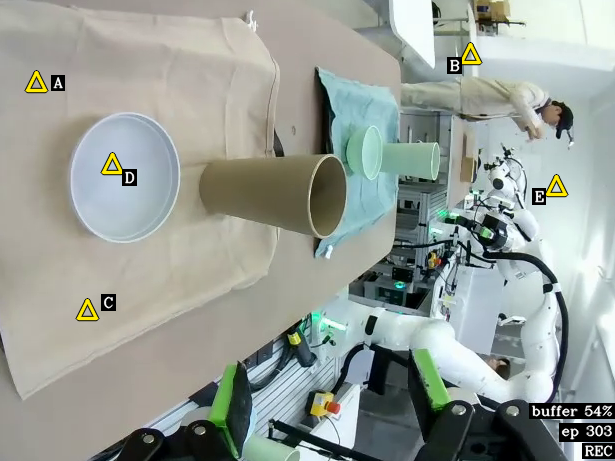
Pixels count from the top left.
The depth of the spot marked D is 32.2 cm.
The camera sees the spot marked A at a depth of 24.1 cm.
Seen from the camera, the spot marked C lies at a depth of 32.9 cm.
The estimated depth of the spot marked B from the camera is 331.6 cm.
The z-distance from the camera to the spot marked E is 367.8 cm.
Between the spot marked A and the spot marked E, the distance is 476.3 cm.
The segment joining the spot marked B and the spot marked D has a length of 401.6 cm.
